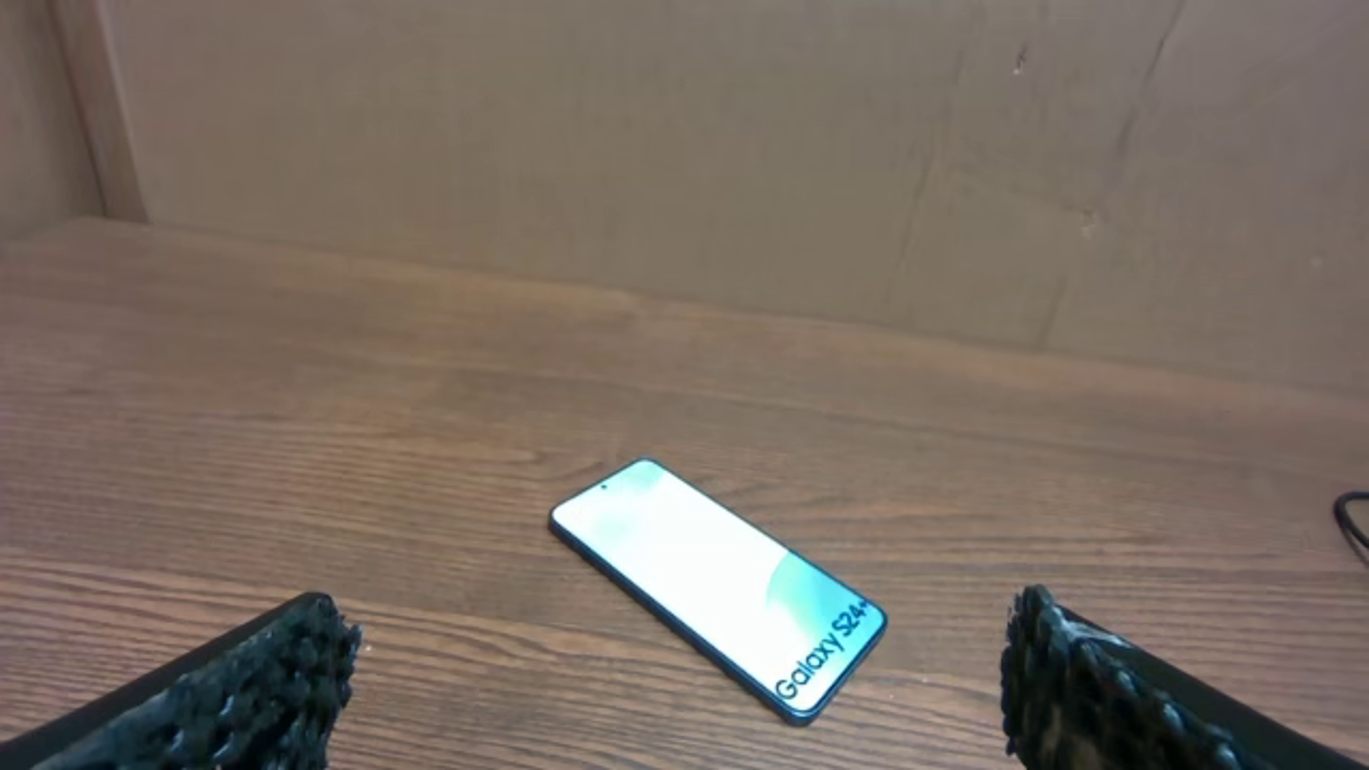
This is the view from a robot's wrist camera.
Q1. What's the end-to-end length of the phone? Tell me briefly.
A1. Maybe 157 mm.

